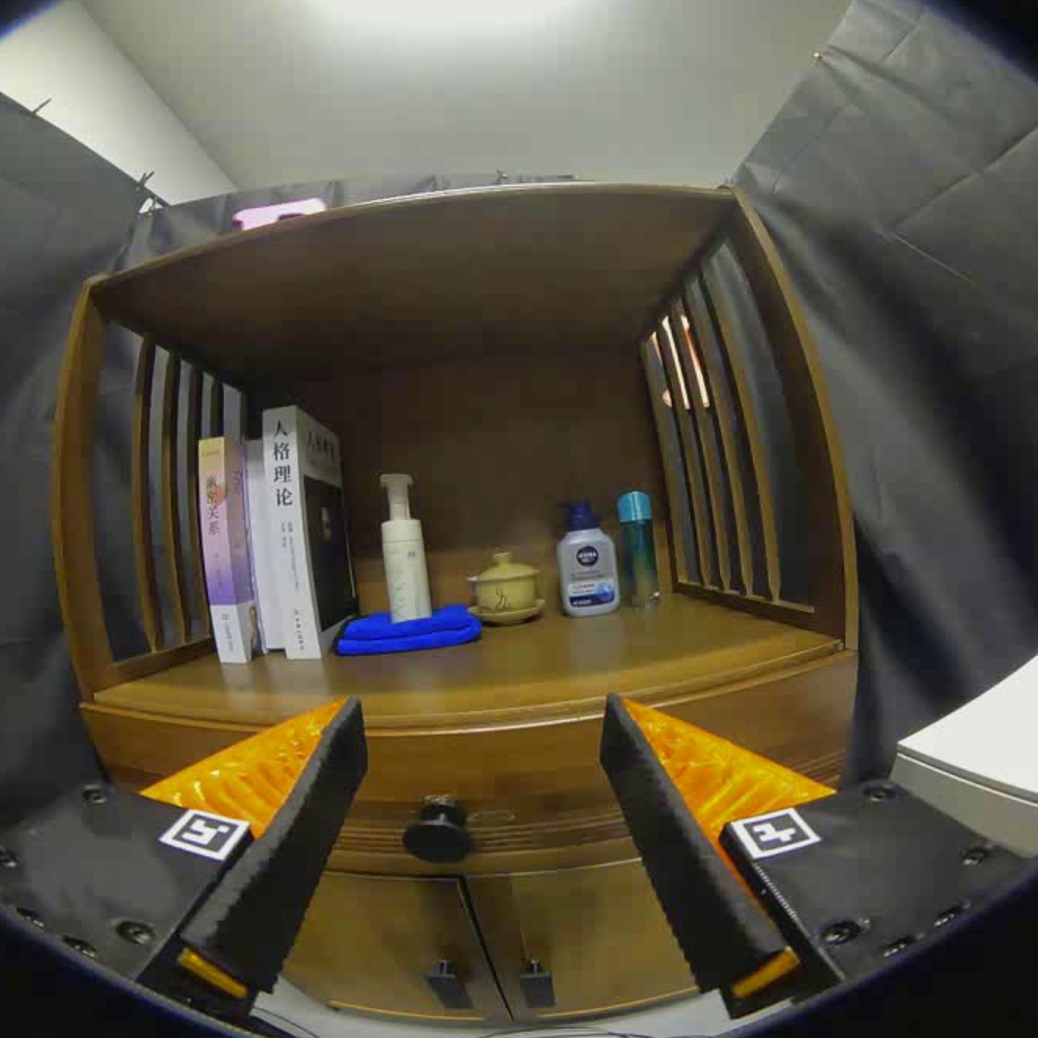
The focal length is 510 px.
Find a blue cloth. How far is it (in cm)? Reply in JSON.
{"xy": [374, 636], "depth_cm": 43.9}
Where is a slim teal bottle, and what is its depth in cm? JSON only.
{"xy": [639, 542], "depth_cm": 53.3}
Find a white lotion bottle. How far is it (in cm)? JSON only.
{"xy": [401, 539], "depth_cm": 51.7}
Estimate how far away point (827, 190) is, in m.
0.839
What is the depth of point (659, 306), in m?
0.511
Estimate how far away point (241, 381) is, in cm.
58.9
